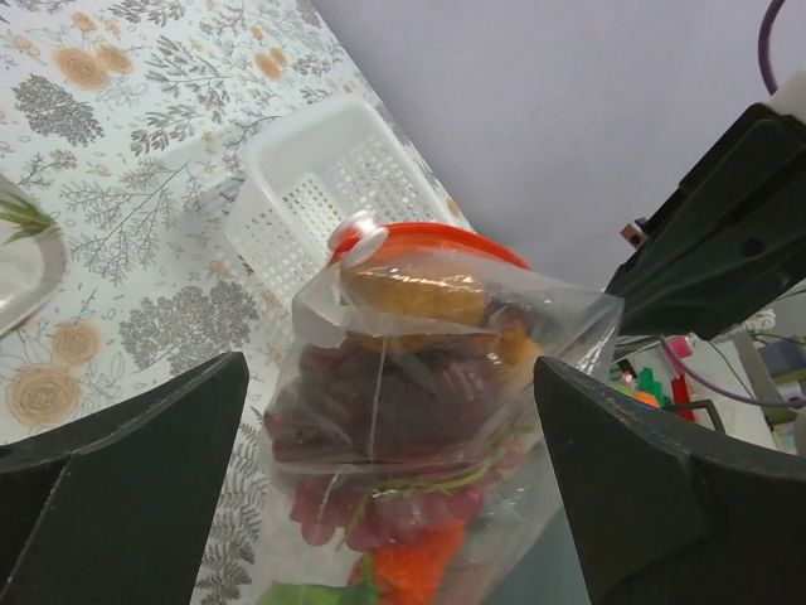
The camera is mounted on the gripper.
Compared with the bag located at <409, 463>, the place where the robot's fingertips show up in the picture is higher.
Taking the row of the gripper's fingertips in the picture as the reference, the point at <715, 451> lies below it.
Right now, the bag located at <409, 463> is 49mm from the gripper tips.
